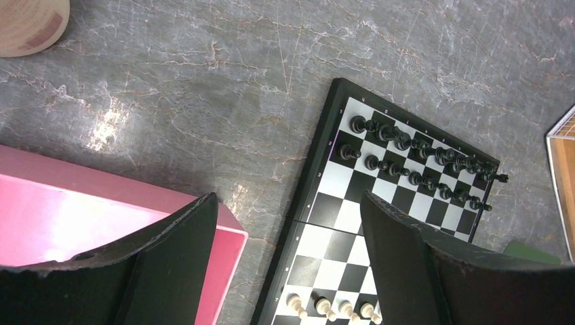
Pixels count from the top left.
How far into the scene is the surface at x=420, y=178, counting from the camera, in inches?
12.9 in
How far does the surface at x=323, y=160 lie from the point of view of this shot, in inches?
11.0 in
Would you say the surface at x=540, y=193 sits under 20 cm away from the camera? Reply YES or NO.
NO
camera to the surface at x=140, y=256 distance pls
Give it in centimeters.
7.2 cm
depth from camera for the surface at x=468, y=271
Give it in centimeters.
6.2 cm
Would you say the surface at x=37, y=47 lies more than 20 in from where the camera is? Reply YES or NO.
NO
